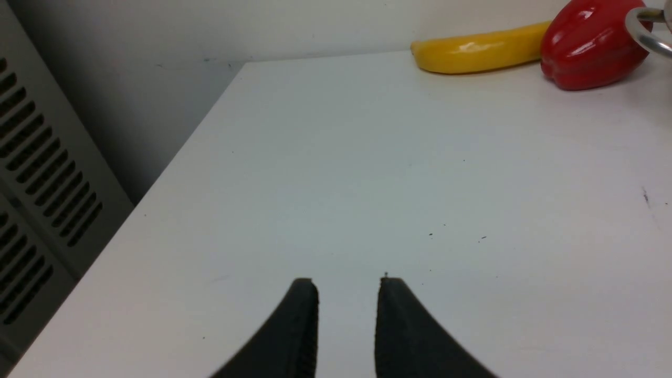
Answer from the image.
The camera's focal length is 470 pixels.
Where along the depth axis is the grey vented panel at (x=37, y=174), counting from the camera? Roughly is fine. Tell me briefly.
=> About 488 mm from the camera.
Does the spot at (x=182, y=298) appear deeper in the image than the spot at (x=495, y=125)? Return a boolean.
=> False
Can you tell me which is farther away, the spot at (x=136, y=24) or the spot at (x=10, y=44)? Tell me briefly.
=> Looks like the spot at (x=136, y=24).
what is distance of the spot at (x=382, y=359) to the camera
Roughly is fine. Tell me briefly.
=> 105 mm.
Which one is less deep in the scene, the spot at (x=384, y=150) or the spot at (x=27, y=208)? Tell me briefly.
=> The spot at (x=384, y=150).
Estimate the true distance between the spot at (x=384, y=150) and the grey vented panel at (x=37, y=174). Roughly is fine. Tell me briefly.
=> Straight line: 358 mm.
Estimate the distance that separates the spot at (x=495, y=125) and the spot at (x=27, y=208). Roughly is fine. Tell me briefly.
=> Close to 454 mm.
